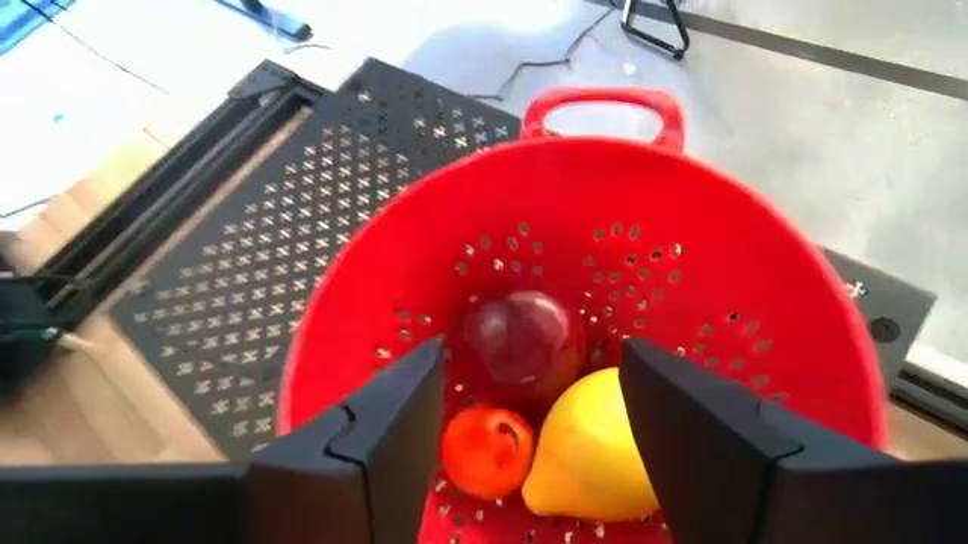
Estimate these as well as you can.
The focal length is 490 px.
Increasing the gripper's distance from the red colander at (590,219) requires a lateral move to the left.
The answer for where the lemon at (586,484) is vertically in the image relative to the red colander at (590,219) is down.
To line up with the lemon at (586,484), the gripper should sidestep right.
